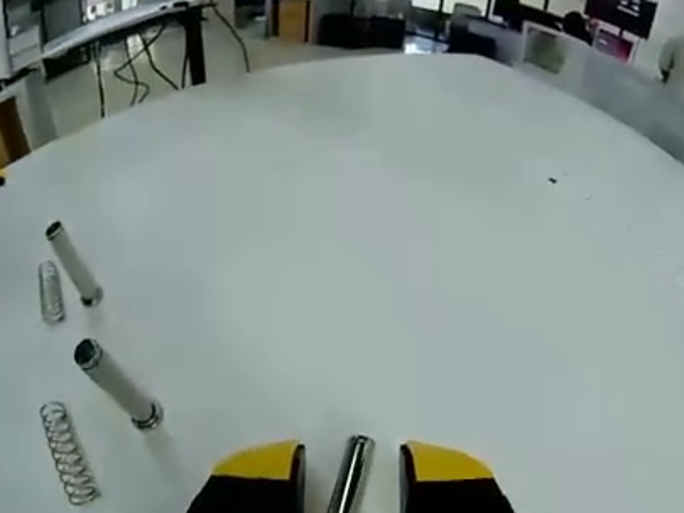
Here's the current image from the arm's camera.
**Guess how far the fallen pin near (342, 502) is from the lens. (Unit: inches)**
4.6 in

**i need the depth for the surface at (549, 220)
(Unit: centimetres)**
27.5 cm

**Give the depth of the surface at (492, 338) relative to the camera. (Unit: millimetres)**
182 mm

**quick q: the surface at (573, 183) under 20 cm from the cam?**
No

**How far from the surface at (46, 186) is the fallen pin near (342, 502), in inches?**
16.5 in

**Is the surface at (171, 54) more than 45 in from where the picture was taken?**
Yes

